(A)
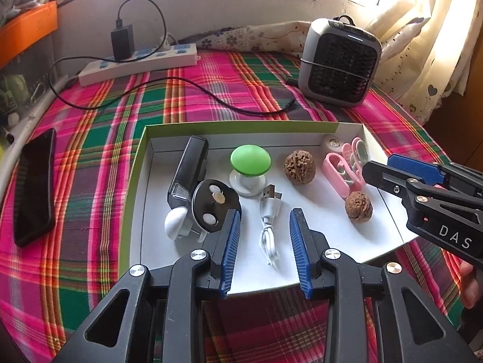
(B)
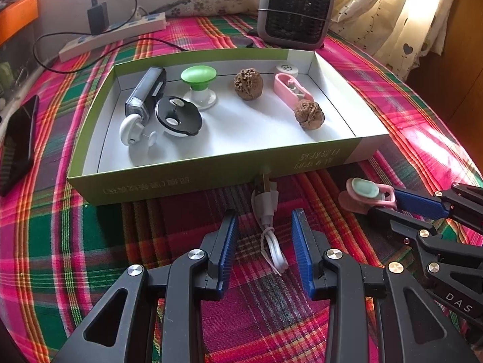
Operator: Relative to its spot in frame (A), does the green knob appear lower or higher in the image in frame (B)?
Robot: Higher.
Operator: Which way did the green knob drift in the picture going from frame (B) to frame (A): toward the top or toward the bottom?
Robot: Toward the bottom.
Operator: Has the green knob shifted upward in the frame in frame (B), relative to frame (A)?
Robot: Yes.
